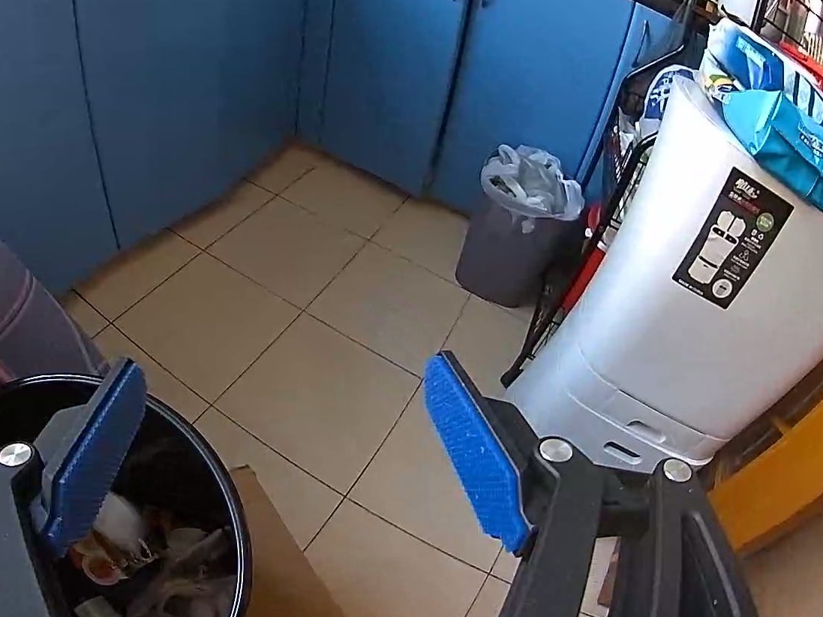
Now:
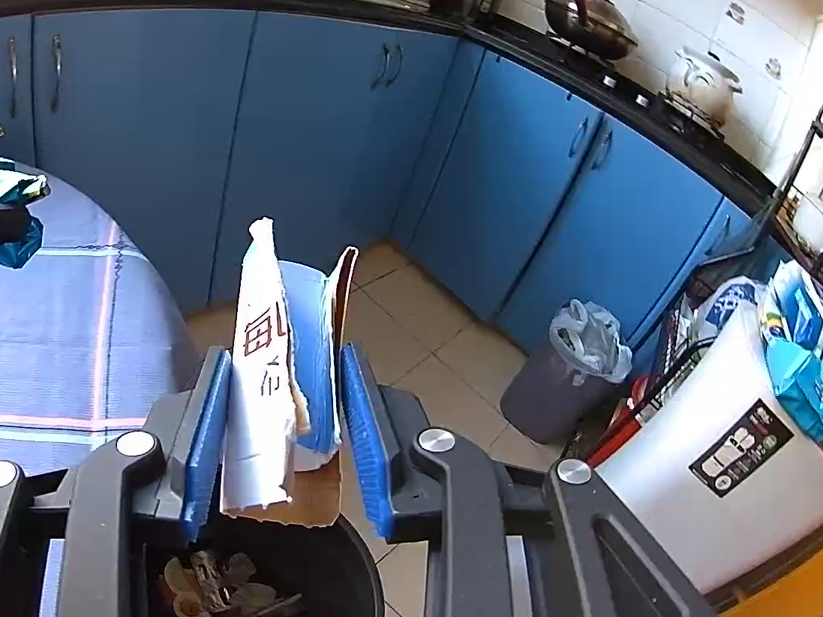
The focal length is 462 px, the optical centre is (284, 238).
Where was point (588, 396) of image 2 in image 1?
[544, 242]
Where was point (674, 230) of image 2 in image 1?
[590, 49]
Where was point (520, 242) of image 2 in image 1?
[429, 103]
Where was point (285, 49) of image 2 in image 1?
out of view
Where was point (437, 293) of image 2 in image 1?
[362, 181]
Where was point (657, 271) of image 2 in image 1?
[585, 96]
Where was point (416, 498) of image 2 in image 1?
on the gripper
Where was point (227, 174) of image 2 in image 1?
[89, 109]
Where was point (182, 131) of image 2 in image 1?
[25, 78]
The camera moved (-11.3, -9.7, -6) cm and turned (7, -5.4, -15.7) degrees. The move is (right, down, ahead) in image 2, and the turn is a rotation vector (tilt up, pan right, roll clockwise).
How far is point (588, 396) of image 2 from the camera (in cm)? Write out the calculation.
Match in image 1: (544, 242)
Lens distortion: too large to triangulate
Depth by eye ~ 86.5 cm
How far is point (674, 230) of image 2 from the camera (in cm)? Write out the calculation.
Match in image 1: (590, 49)
Lens distortion: too large to triangulate
Depth by eye ~ 82.7 cm
